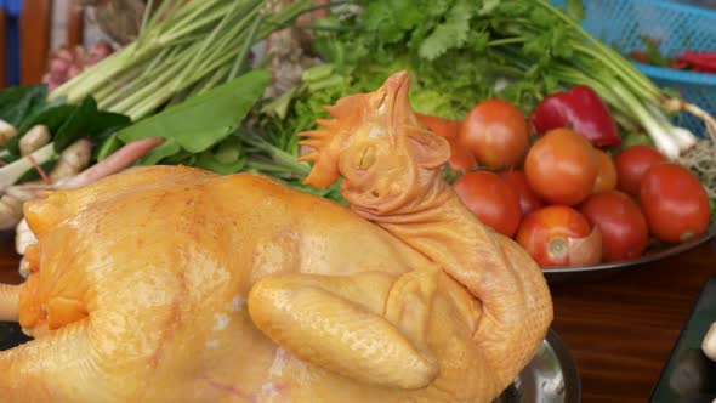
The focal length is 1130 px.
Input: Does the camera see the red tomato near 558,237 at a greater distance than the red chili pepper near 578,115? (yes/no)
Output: No.
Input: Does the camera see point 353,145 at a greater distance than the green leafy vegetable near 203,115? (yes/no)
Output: No.
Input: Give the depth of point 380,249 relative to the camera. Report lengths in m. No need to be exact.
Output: About 0.61 metres.
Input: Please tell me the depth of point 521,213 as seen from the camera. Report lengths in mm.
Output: About 931 millimetres.
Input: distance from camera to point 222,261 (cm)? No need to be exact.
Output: About 58 centimetres.
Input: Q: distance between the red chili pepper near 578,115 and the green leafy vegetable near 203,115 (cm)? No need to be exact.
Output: About 35 centimetres.
